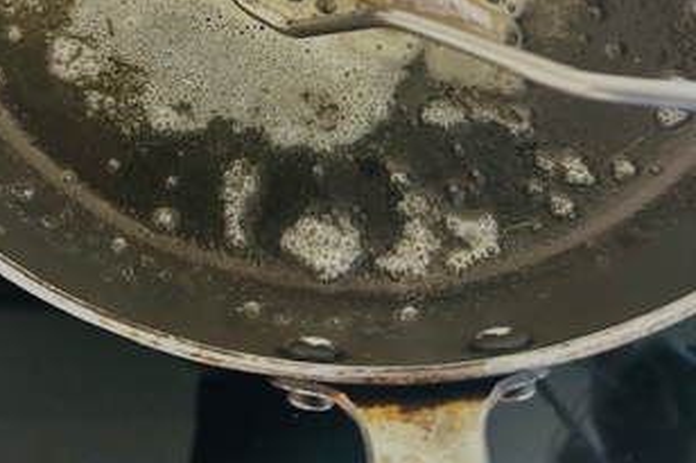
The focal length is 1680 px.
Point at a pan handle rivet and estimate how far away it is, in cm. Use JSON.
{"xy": [312, 348], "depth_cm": 43.0}
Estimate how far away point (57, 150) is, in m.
0.469
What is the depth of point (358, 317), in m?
0.444
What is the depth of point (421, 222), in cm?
45.8
